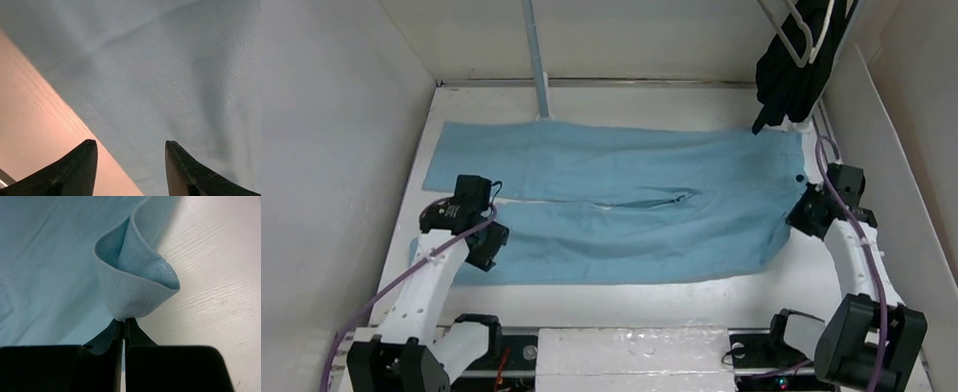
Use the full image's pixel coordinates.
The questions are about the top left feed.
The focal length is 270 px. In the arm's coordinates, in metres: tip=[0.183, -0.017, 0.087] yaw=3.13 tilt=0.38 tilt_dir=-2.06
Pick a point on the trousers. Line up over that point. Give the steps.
Trousers: at (213, 51)
Going straight down, the gripper lands at: (116, 85)
Error right in the picture ≈ 0.078 m
Error up in the picture ≈ 0.025 m
Picture right, in the arm's axes = (cos(yaw), sin(yaw)) = (cos(3.13), sin(3.13)) = (-1.000, 0.012)
Picture up, in the arm's axes = (-sin(yaw), cos(yaw)) = (-0.012, -1.000)
Move = error right * picture right + error up * picture up = 0.078 * (-1.000, 0.012) + 0.025 * (-0.012, -1.000) = (-0.078, -0.024) m
Target = tip + move = (0.183, -0.017) + (-0.078, -0.024) = (0.105, -0.041) m
Distance to move = sqrt((-0.078)^2 + (-0.024)^2) = 0.082 m
Lined up before moving (within 0.02 m)? 0.082 >= 0.02, so no
